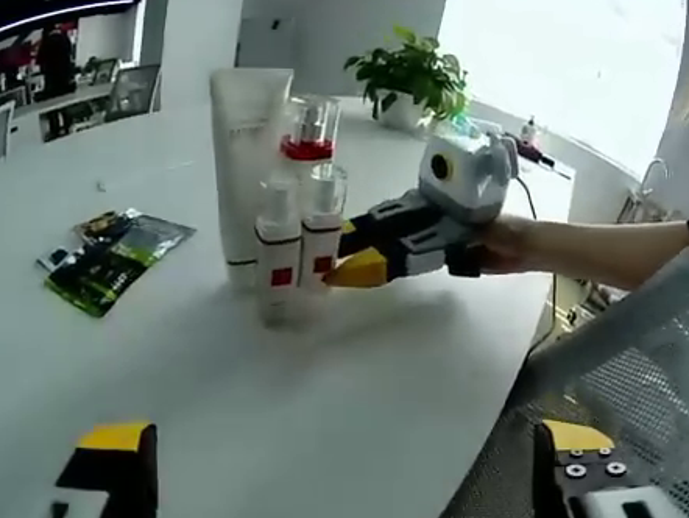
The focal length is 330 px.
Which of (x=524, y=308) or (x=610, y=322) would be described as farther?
(x=524, y=308)

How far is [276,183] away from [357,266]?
0.091 m

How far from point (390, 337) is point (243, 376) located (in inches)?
4.87

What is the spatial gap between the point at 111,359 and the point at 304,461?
0.539 ft

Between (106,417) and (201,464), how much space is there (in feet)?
0.256

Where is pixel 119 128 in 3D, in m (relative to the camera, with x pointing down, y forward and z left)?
(-0.377, 0.715, 0.632)

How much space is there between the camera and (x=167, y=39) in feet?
6.437

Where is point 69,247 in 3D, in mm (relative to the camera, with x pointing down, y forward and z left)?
(-20, 290, 327)

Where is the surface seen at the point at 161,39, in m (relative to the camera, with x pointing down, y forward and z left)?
(-1.838, 1.958, 1.507)

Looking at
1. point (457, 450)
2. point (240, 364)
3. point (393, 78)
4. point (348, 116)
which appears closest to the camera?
point (457, 450)

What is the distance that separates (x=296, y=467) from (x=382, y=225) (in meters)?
0.212

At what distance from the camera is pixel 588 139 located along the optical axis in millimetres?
1708

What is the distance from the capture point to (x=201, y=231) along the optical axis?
0.353 m

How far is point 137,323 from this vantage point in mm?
231

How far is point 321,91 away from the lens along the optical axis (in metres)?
2.852

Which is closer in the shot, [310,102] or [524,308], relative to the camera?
[310,102]

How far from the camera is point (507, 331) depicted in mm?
297

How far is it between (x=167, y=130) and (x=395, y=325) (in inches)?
29.83

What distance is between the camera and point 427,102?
0.925 m

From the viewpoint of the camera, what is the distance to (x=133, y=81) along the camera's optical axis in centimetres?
159.2

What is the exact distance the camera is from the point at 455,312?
0.309m

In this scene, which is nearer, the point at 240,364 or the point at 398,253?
the point at 240,364

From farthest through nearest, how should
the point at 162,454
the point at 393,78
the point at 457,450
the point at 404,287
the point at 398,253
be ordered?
the point at 393,78
the point at 404,287
the point at 398,253
the point at 457,450
the point at 162,454
